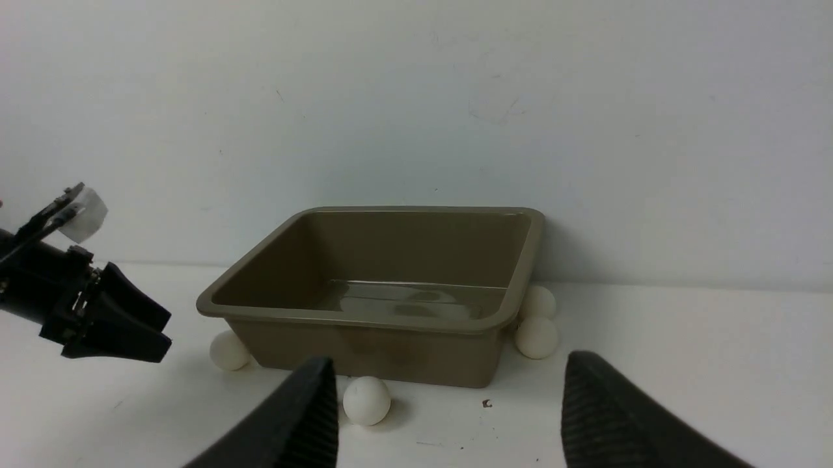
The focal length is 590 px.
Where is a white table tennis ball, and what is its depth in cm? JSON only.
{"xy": [366, 402], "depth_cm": 49.7}
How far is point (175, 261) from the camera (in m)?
0.87
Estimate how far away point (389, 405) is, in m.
0.52
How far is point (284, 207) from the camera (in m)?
0.76
